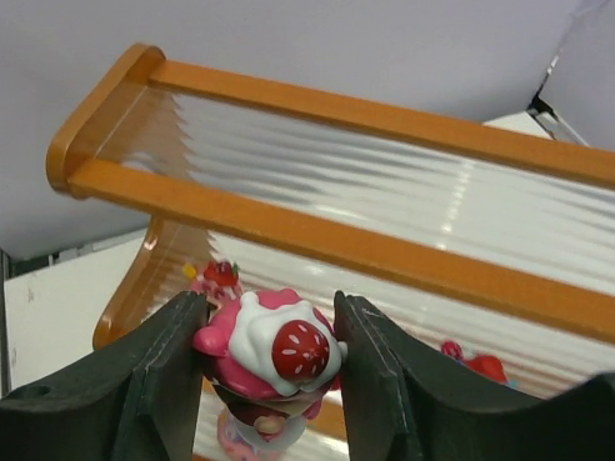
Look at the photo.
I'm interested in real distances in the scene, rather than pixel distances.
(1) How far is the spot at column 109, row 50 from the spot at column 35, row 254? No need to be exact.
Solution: Around 30 cm
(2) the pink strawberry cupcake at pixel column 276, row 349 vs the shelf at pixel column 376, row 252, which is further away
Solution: The shelf
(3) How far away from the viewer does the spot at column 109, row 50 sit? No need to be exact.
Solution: Around 42 cm
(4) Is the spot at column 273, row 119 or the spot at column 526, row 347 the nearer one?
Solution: The spot at column 273, row 119
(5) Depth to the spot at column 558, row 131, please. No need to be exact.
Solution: Around 69 cm
